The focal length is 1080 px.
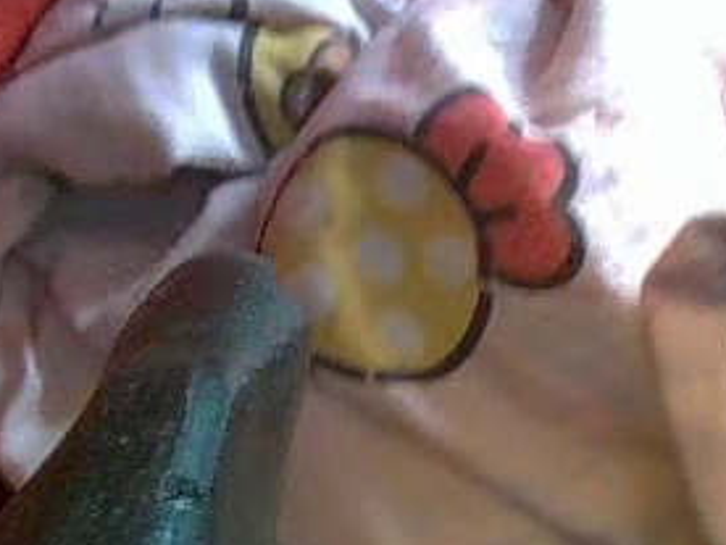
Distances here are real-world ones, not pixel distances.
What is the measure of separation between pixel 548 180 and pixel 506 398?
0.181ft

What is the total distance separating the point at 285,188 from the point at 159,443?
0.22 meters

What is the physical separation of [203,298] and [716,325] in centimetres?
16.9

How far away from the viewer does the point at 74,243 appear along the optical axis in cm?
31.3

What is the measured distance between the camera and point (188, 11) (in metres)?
0.31

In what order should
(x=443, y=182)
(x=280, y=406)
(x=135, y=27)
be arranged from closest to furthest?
(x=280, y=406) → (x=443, y=182) → (x=135, y=27)

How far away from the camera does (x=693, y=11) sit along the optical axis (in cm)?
33.7

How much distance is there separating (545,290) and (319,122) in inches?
3.16

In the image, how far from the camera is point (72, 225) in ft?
1.03

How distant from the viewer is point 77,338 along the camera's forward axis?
0.30 meters

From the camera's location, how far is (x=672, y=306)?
23.8 centimetres

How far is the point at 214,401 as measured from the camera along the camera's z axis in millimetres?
73

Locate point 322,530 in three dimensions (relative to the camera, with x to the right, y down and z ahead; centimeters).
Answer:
(-1.0, 6.4, 26.7)

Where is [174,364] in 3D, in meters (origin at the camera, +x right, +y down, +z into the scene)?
(-0.014, 0.007, 0.078)

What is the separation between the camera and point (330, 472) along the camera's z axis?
0.27 metres

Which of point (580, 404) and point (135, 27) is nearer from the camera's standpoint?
point (580, 404)

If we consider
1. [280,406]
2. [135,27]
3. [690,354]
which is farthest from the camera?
[135,27]

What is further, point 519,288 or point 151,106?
point 151,106

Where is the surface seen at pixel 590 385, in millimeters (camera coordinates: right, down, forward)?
(55, 27, 252)

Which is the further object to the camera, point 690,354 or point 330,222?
point 330,222

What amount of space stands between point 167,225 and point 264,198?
1.30 inches

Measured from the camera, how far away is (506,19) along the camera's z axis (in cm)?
31.1
